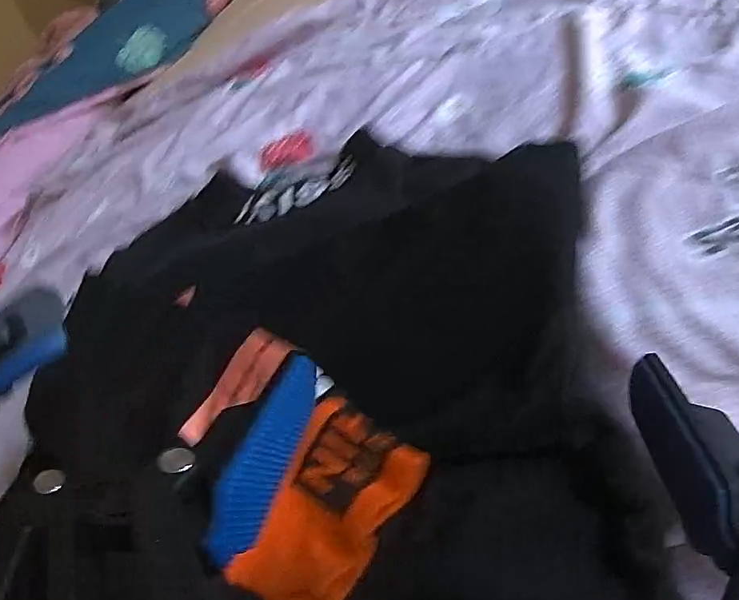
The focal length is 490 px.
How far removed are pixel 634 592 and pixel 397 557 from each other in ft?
0.270

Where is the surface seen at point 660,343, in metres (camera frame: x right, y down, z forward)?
(0.113, 0.020, 0.169)

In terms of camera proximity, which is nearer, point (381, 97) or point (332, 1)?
point (381, 97)

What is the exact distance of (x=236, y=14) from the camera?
3.397 ft

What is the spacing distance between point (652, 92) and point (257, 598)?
1.132 feet

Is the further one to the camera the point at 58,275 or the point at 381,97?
the point at 58,275

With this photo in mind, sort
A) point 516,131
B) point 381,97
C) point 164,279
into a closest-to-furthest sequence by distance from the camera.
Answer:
point 516,131 < point 164,279 < point 381,97

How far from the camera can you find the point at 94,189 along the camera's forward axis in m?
0.578

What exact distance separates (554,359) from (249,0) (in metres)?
1.287

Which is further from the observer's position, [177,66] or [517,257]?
[177,66]

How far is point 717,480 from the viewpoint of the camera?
0.205ft

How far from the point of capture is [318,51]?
53.3 centimetres

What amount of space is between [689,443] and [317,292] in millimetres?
218

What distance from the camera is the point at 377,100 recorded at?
1.291 ft

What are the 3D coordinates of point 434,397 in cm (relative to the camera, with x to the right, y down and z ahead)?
(2.6, 4.1, 20.3)

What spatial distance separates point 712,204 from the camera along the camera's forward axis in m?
0.197

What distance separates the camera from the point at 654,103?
0.799ft

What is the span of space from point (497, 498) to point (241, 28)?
1.009m

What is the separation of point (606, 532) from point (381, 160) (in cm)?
25.0

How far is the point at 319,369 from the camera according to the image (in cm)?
24.0

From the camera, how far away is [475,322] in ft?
0.691

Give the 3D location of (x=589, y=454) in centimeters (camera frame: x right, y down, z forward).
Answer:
(7.3, 5.6, 15.3)

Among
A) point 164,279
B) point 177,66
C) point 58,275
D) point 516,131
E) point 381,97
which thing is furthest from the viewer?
point 177,66
